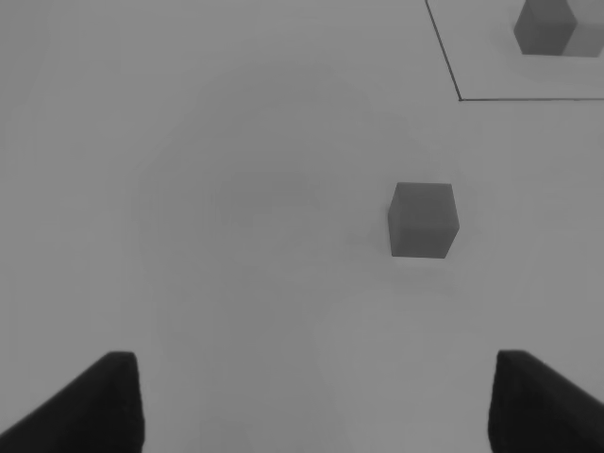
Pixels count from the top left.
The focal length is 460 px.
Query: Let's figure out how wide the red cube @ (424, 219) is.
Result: roughly 49 mm
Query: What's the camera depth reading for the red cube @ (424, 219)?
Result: roughly 296 mm
